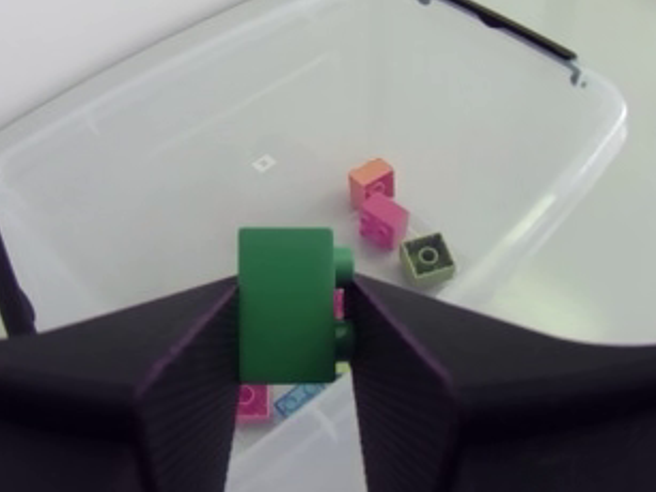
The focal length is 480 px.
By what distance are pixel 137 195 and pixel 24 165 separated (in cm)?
7.0

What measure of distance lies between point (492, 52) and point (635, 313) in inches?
9.34

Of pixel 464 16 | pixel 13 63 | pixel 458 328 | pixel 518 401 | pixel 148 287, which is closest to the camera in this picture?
pixel 518 401

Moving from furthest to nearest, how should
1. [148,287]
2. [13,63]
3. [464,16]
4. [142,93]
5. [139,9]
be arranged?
[139,9] → [13,63] → [148,287] → [464,16] → [142,93]

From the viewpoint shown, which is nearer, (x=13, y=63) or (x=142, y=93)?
(x=142, y=93)

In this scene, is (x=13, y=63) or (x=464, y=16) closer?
(x=464, y=16)

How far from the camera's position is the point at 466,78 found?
278mm

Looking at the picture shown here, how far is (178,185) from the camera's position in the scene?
27.2 centimetres

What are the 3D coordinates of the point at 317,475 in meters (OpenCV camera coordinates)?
(-0.005, 0.146, 0.282)

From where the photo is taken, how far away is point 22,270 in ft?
0.561

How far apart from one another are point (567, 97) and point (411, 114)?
0.413ft

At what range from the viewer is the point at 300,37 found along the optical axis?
269 millimetres

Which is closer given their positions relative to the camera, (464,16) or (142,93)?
(142,93)

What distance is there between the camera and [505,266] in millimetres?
163

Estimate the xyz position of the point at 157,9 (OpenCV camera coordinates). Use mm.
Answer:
(-214, -289, 525)

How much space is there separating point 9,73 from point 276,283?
53.4 cm

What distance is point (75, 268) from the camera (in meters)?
0.250

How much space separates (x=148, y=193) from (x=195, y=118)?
0.051 meters

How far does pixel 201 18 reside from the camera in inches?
22.78

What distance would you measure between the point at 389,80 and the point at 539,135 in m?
0.117

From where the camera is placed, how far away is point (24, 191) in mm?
204

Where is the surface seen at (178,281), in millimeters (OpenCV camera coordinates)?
(-101, 26, 319)

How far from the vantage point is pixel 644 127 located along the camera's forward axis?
43.9cm
